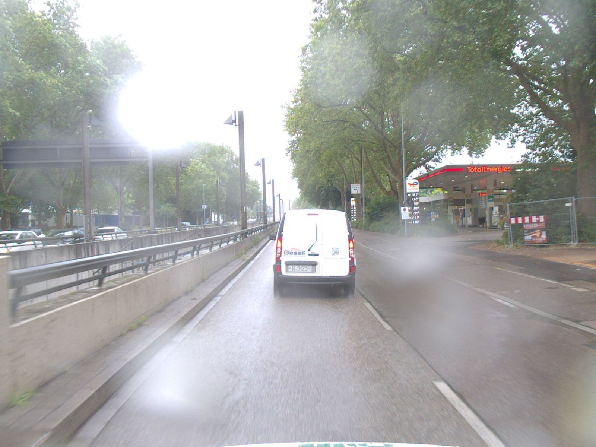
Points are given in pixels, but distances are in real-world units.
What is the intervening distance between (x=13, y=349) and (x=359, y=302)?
8.10 m

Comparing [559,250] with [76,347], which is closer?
[76,347]

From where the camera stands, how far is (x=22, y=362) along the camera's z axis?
15.4 ft

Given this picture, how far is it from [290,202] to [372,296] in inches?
109

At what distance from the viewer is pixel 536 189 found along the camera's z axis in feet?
89.7

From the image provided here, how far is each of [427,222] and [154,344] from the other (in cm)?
4445

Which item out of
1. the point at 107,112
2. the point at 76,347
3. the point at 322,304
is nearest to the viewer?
the point at 76,347

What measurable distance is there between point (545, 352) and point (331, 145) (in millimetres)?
64425

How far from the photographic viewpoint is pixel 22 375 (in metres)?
4.68

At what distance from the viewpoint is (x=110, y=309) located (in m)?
6.91

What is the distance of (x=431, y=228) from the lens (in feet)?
144

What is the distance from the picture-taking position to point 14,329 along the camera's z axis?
457 cm

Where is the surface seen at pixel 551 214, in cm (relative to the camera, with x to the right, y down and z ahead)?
(1065, -36, 2494)

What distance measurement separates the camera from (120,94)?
4667 cm

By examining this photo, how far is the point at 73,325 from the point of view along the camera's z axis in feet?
18.6

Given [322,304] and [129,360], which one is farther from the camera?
[322,304]

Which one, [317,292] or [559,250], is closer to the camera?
[317,292]

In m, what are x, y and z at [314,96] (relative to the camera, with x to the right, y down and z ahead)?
(1.28, -9.13, 45.34)

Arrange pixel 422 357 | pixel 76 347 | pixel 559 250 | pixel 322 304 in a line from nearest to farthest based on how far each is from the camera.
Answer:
pixel 76 347, pixel 422 357, pixel 322 304, pixel 559 250

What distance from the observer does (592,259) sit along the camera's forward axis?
18836mm

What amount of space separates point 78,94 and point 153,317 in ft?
138

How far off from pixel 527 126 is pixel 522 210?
19946 mm

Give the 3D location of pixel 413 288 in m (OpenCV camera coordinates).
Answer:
(2.81, 1.51, 14.54)
